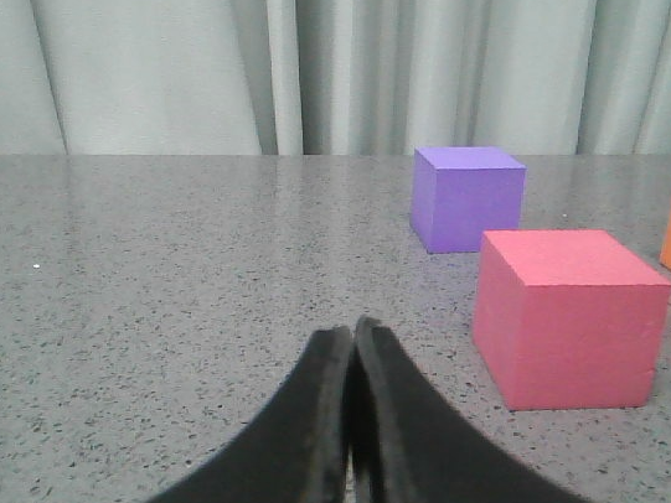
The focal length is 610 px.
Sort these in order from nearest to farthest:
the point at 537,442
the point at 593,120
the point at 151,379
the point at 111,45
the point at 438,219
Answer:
the point at 537,442 < the point at 151,379 < the point at 438,219 < the point at 111,45 < the point at 593,120

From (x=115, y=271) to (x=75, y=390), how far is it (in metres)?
0.121

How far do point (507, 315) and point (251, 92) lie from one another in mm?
463

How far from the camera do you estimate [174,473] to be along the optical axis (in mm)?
224

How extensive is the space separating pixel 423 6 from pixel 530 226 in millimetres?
286

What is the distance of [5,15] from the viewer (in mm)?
573

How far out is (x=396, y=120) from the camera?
2.247 feet

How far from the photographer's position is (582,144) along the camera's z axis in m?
0.695

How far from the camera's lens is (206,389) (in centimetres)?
27.0

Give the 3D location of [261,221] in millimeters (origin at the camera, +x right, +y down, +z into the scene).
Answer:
(-57, -23, 465)

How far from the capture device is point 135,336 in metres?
0.310

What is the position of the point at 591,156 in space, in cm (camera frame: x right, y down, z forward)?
(28.4, -10.5, 66.8)

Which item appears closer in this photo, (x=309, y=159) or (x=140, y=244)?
(x=140, y=244)

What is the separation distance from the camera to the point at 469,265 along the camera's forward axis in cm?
39.2

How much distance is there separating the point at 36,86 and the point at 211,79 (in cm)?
16.8

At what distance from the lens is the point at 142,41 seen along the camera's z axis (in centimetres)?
60.2

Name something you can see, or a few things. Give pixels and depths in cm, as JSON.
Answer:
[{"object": "purple cube", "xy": [466, 196], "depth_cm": 39.6}, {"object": "pink-red cube", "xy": [569, 316], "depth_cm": 24.2}]

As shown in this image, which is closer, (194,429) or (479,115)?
(194,429)
